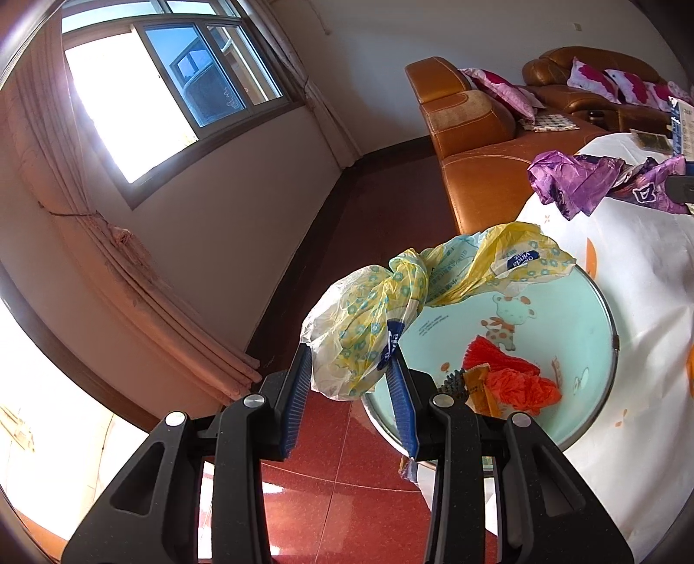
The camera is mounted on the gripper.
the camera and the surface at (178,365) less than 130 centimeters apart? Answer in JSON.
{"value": true}
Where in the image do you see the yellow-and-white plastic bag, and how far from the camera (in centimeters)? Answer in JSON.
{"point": [417, 295], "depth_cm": 11.2}
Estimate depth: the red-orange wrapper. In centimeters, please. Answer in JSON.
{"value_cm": 23.0}
